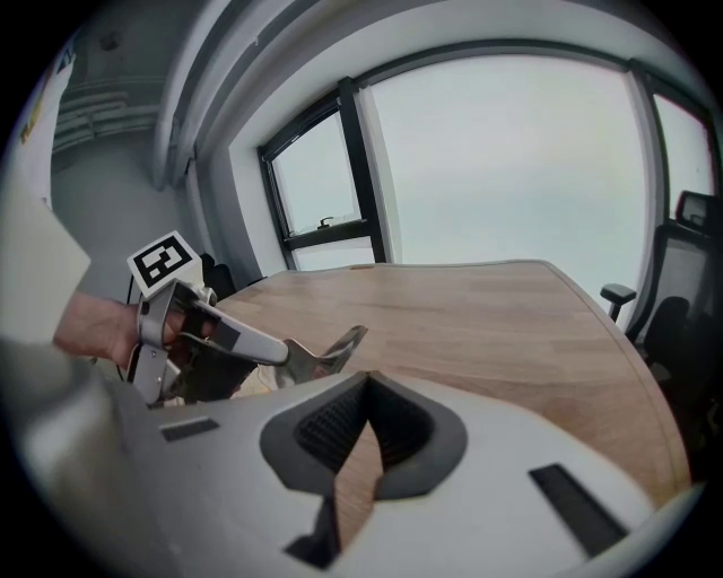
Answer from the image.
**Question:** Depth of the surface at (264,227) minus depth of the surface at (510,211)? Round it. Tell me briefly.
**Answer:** The gap is 24 in.

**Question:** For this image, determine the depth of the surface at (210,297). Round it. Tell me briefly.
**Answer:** 7 in or so.

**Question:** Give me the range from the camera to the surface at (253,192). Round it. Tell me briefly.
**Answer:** I'd estimate 44 in.

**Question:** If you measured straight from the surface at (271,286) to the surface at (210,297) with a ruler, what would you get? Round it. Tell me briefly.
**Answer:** 27 in or so.

